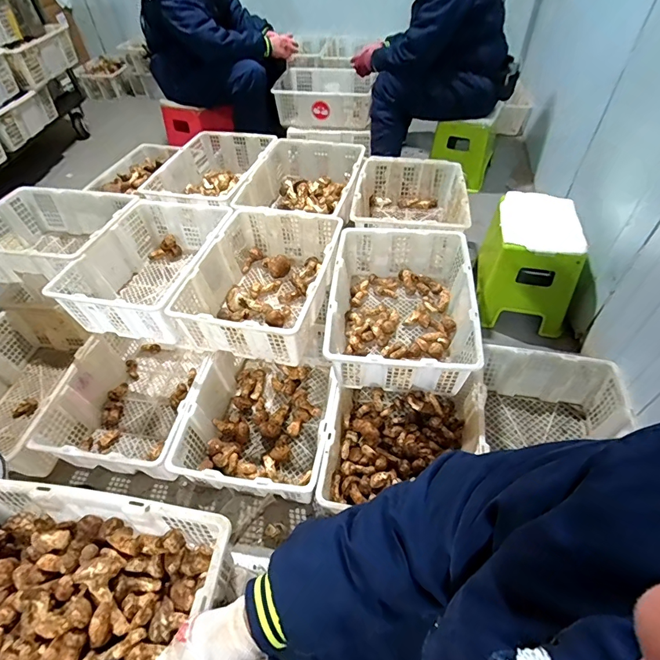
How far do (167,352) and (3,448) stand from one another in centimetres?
50.0

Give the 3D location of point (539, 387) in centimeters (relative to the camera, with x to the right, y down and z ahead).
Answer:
(59.1, 16.1, 114.6)

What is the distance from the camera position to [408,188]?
60.70 inches

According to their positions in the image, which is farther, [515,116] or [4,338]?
[515,116]

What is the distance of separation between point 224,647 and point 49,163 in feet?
8.246

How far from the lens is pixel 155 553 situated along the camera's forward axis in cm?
65.9

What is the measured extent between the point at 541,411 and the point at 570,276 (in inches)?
15.69

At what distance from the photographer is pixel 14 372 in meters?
1.276

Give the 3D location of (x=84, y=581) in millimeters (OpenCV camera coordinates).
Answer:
(-367, 378, 608)

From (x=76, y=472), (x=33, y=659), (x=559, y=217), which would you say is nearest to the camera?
(x=33, y=659)

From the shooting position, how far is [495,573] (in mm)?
233

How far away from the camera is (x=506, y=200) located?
1.295 meters

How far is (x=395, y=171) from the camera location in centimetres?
152.1

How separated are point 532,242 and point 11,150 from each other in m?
2.184

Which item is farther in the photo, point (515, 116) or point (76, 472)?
point (515, 116)

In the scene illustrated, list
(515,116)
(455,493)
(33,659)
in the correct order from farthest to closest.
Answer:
(515,116) → (33,659) → (455,493)

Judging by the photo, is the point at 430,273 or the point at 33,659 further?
the point at 430,273

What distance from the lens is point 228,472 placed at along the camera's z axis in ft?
3.372

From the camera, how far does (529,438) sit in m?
1.093

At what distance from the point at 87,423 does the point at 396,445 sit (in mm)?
855

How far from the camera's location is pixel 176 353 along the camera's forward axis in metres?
1.341

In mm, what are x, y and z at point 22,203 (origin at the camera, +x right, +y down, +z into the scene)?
(-1087, -446, 1432)

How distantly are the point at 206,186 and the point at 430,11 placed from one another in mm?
1024
